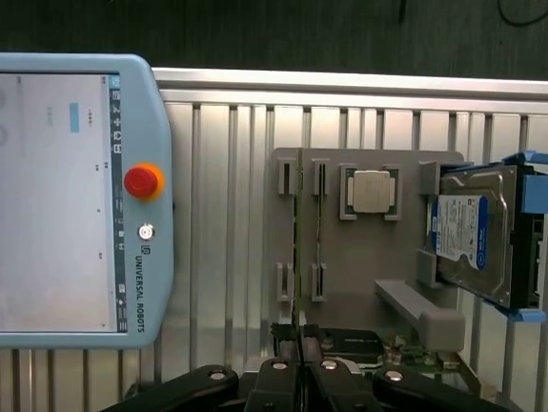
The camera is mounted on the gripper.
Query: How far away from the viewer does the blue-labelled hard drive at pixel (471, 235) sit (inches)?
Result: About 12.1in
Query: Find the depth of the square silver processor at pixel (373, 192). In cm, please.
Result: About 38.9cm
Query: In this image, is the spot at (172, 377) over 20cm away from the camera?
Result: Yes
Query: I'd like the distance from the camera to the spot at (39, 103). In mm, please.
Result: About 371mm
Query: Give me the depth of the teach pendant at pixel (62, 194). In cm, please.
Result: About 37.9cm
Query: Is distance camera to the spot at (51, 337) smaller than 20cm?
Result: No
